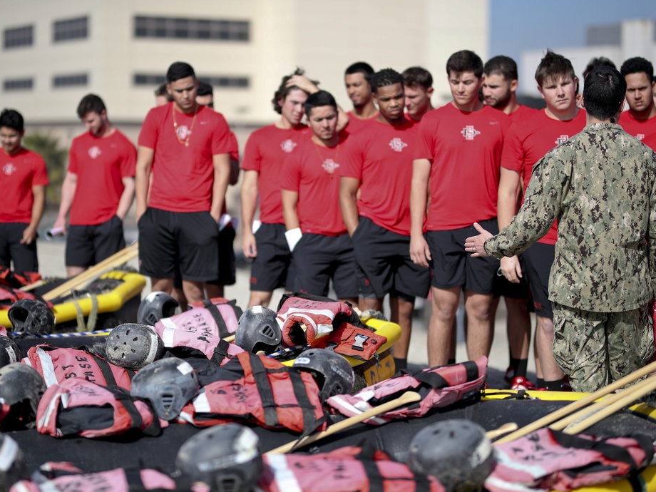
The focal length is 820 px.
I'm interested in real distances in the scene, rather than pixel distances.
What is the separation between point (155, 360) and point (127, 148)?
14.2 feet

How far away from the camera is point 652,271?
14.6 ft

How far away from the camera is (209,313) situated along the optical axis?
5838 mm

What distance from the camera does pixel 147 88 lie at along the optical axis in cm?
4412

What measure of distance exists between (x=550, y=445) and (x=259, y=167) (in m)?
4.68

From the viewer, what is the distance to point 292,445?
3.98 m

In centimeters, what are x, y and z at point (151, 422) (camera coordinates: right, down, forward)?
(-91, 91, 419)

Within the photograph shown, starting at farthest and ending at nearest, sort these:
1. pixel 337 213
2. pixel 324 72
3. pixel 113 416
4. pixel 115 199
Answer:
pixel 324 72 → pixel 115 199 → pixel 337 213 → pixel 113 416

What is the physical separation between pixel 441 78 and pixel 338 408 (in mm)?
40593

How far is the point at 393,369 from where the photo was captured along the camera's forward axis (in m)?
5.89

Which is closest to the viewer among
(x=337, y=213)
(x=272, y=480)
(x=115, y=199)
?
(x=272, y=480)

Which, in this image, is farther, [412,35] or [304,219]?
[412,35]

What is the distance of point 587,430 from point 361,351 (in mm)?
1617

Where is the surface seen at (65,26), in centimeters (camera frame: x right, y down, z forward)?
(-1455, -1221, 4532)

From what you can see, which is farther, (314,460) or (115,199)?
(115,199)

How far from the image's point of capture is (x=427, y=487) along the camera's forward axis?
3.33 m

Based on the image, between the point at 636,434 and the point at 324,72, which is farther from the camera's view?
the point at 324,72

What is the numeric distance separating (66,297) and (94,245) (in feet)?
4.53

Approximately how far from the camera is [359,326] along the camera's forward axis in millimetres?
5658

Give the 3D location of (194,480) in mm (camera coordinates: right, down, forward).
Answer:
(-535, 938, 3262)

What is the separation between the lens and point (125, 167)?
8862mm

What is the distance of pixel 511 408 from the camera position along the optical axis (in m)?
4.52

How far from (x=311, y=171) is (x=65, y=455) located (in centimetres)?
371
